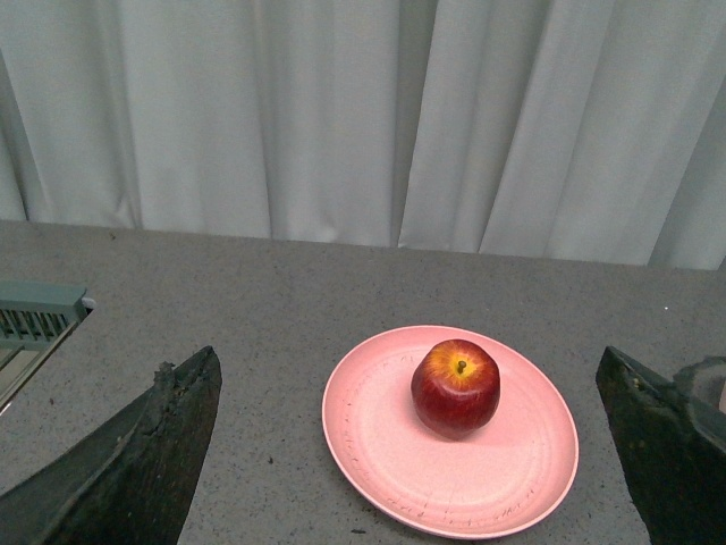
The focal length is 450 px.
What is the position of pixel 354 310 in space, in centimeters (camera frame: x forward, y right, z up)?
(57.8, -1.0, -4.0)

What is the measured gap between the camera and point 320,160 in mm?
652

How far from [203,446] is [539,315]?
22.24 inches

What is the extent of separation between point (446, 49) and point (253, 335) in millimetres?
410

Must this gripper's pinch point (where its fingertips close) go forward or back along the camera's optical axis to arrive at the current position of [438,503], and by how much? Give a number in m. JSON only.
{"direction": "forward", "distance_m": 0.261}

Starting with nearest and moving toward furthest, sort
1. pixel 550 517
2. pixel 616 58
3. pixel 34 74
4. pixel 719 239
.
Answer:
pixel 550 517 → pixel 616 58 → pixel 34 74 → pixel 719 239

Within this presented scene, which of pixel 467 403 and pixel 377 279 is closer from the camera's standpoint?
pixel 467 403

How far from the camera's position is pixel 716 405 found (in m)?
0.470

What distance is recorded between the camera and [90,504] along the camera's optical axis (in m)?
0.059

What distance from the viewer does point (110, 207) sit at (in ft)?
2.359

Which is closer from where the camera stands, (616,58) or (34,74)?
(616,58)

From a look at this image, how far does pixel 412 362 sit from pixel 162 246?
1.418ft

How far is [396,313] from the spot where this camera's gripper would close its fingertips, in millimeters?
475

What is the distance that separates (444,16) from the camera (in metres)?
0.520

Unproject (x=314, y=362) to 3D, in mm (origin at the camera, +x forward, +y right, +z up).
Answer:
(496, -52, -91)

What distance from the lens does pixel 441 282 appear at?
64.1 centimetres

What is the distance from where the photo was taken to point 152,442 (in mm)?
71

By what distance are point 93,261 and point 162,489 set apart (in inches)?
26.54

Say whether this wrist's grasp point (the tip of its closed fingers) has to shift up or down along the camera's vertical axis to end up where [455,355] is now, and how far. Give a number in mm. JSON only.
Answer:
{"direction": "down", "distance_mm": 49}

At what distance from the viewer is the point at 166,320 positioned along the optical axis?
21.51 inches

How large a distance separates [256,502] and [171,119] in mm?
518

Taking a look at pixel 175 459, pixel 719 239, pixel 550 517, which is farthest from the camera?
pixel 719 239

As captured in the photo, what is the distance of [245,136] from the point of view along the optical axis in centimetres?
63.2

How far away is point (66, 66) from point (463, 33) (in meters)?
0.516

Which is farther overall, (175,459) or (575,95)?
(575,95)

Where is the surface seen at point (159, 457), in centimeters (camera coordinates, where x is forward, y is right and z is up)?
(7.4, -3.3, -2.9)

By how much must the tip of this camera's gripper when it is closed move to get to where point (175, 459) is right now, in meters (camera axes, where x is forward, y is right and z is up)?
(-0.023, -0.043, -0.013)
